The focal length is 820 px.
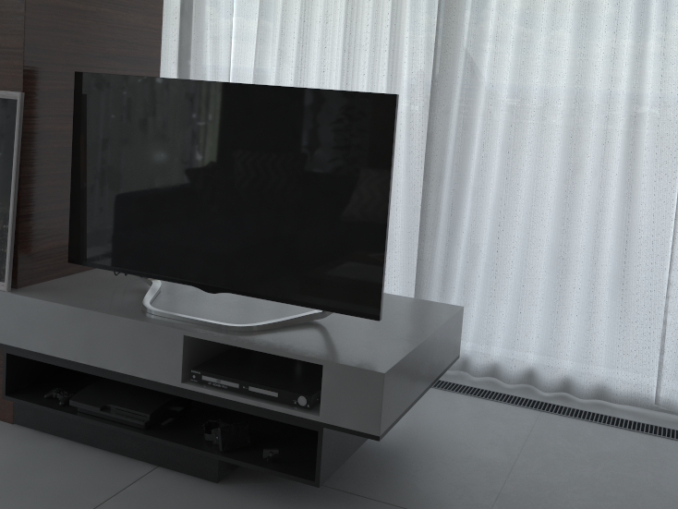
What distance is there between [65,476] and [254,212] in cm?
104

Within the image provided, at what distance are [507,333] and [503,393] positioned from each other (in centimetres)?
27

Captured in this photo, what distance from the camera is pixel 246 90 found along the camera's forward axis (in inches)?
103

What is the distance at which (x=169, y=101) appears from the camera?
2.75 meters

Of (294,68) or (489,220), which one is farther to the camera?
(294,68)

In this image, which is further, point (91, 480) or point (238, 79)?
point (238, 79)

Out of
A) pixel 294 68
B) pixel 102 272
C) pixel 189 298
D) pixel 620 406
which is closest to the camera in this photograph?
pixel 189 298

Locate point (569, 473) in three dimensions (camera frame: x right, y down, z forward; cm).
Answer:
(82, 77, 298)

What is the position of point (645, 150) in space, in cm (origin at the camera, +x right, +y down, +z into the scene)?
(130, -44, 343)

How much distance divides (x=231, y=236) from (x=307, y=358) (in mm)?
533

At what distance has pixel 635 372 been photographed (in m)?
3.58

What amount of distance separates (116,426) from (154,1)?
5.73 feet

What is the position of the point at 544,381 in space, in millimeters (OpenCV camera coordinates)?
(918, 564, 3716)

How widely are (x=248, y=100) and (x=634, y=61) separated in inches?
67.4

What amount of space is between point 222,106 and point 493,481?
1.57 meters

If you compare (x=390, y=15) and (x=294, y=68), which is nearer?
(x=390, y=15)

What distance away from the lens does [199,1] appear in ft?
13.6

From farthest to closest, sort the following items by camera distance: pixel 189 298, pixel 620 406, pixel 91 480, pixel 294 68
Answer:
pixel 294 68
pixel 620 406
pixel 189 298
pixel 91 480

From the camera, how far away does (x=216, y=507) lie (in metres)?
2.58

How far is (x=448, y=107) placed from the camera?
3739 millimetres

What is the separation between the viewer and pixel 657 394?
11.7ft

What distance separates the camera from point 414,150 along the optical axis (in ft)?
12.6

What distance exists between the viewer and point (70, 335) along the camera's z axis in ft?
9.19
